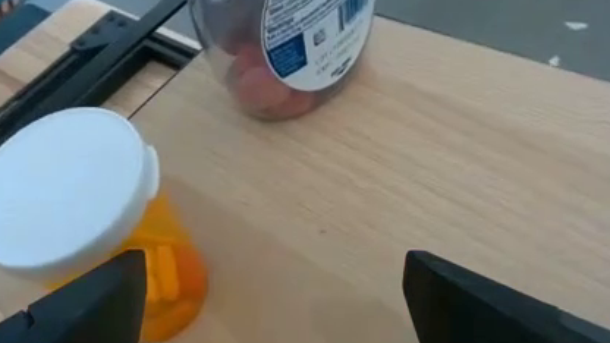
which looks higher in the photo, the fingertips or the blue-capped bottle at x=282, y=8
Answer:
The blue-capped bottle at x=282, y=8.
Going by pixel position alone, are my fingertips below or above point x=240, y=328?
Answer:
Above.
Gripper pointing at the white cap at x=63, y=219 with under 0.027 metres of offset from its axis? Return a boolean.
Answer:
False
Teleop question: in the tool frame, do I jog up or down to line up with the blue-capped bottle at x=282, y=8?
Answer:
Up.
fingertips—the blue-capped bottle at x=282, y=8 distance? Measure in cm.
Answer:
8.7 centimetres.
